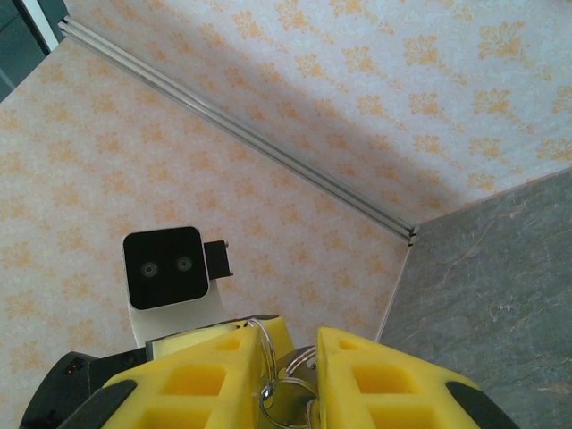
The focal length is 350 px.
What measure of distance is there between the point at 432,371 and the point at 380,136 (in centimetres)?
63.1

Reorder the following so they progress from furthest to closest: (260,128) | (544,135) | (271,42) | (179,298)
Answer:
(260,128) → (271,42) → (544,135) → (179,298)

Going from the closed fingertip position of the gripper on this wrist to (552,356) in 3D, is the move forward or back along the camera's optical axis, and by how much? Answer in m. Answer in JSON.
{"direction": "forward", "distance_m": 0.298}

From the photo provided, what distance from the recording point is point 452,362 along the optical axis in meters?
0.516

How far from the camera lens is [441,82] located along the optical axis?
49.9 cm

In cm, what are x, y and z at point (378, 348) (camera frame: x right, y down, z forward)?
(2.0, 3.0, 7.7)

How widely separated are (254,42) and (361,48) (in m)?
0.196

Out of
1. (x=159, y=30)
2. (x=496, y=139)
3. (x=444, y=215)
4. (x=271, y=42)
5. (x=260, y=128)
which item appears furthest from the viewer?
(x=260, y=128)

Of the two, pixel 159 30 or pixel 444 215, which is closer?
pixel 159 30

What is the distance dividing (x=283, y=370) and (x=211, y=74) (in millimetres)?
726

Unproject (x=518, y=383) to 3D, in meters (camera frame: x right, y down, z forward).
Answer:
(0.271, 0.204, 0.409)

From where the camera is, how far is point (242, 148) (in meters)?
0.847

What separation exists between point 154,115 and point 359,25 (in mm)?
525

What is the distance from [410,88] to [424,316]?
39.8cm

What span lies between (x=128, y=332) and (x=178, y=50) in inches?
22.74

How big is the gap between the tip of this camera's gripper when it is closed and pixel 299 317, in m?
0.723

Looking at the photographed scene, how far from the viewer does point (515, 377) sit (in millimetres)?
417

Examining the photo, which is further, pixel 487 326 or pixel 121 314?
pixel 121 314

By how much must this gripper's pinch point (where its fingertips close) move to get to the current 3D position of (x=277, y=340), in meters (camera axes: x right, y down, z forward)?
(-0.005, 0.009, 0.026)

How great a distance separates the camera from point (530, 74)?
0.430m

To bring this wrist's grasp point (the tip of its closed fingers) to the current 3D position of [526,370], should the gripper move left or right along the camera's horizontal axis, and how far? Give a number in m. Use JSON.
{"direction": "right", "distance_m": 0.280}

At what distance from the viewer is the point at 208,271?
19.8 cm

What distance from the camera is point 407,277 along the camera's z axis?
0.759 m

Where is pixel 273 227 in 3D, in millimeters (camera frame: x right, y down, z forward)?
(-37, 37, 822)

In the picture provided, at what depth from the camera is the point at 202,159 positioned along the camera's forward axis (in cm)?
81.3

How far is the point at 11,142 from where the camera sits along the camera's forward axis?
710 mm

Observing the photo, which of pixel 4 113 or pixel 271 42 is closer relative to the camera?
pixel 271 42
